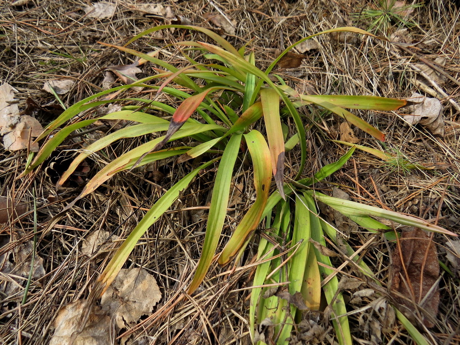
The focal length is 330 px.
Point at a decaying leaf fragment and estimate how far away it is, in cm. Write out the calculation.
Pixel: (416, 274)
Edge pixels: (411, 231), (425, 325)
Span in the image = √((425 - 411)² + (325 - 231)²) = 95 px
Actual span ≈ 7.5 cm
Distance from the camera = focal length × actual span / span in the image = 330 × 7.5 / 95 = 26.1 cm
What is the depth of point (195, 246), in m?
0.308
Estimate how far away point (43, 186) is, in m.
0.340
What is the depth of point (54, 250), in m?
0.316
